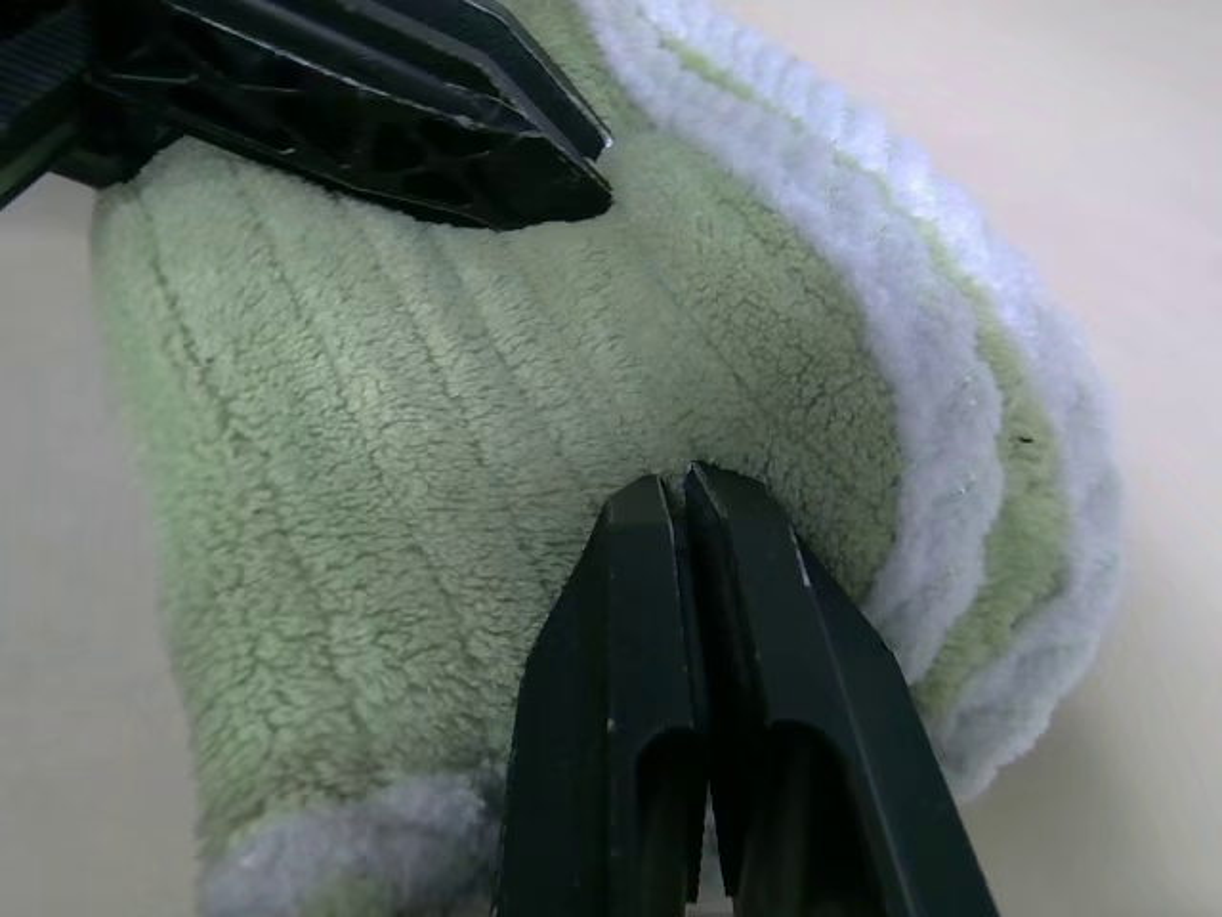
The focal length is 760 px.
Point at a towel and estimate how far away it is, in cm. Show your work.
Pixel: (388, 411)
Edges: (155, 512), (1085, 353)
Span in pixels = sqrt((1085 - 155)^2 + (512 - 353)^2) = 943 px
Real span ≈ 10.6 cm
Depth = focal length * real span / span in pixels = 760 * 10.6 / 943 = 8.5 cm
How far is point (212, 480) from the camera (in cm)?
8.7
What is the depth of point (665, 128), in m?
0.120
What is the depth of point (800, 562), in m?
0.068
